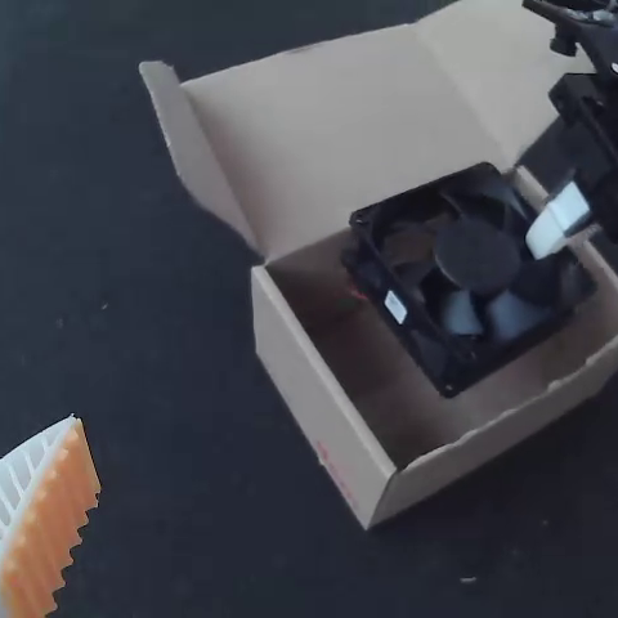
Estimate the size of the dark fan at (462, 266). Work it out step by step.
Physical size ≈ 9.2 cm
Edges: (405, 193), (526, 347)
Size in the image = √((526 − 405)² + (347 − 193)²) = 196 px
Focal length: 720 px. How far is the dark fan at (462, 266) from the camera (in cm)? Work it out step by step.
Distance from the camera = focal length × physical size ÷ size in the image = 720 × 9.2 ÷ 196 = 33.8 cm
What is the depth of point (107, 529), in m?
0.352
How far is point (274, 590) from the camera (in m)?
0.349
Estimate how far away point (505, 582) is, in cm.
36.5
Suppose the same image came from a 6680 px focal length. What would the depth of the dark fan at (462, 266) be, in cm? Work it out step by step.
Distance from the camera = focal length × physical size ÷ size in the image = 6680 × 9.2 ÷ 196 = 313.6 cm
